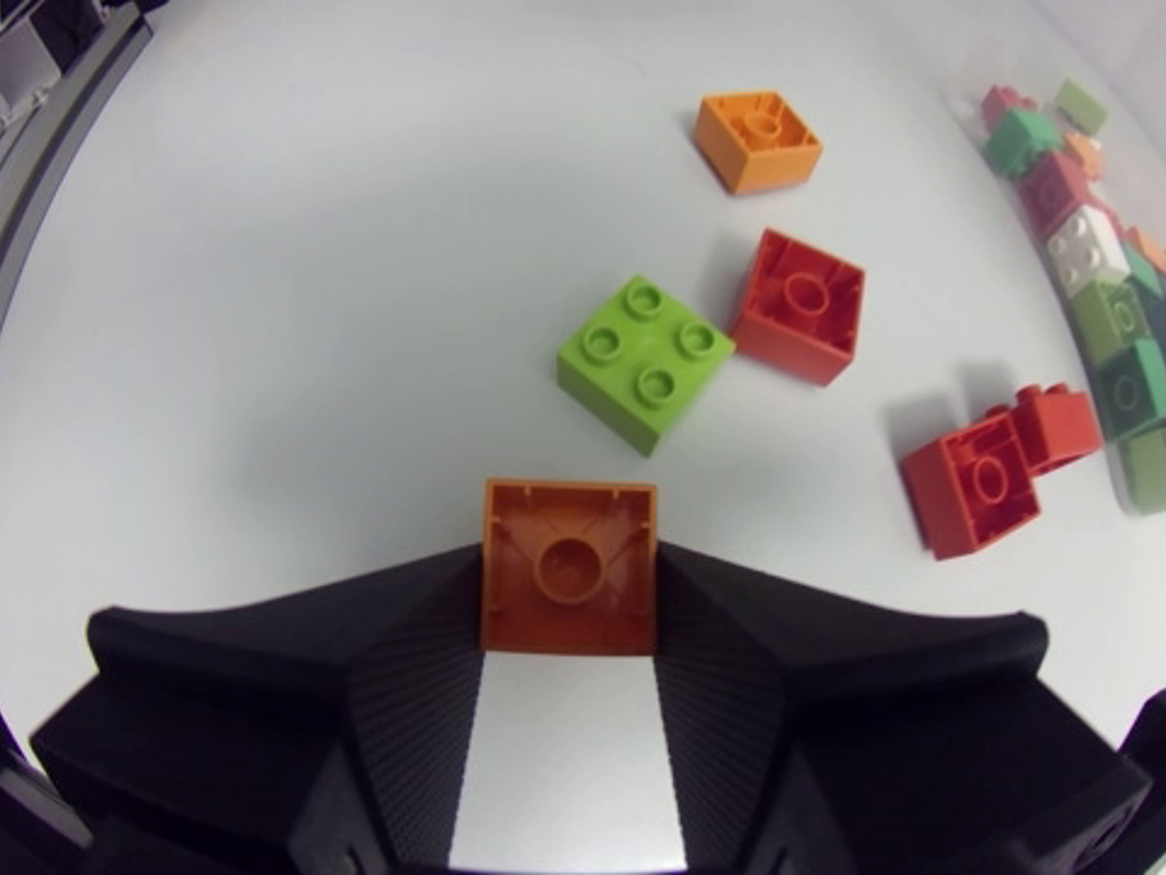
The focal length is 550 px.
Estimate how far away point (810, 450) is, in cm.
14.2
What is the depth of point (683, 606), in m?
0.075
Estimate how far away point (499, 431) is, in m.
0.142
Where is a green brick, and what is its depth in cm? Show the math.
Pixel: (637, 363)
Endpoints: (590, 319), (690, 399)
Size in the image = sqrt((690 - 590)^2 + (399 - 319)^2) = 128 px
Physical size ≈ 3.0 cm
Distance = focal length * physical size / size in the image = 550 * 3.0 / 128 = 12.9 cm
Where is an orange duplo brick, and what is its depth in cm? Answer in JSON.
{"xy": [567, 599], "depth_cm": 9.0}
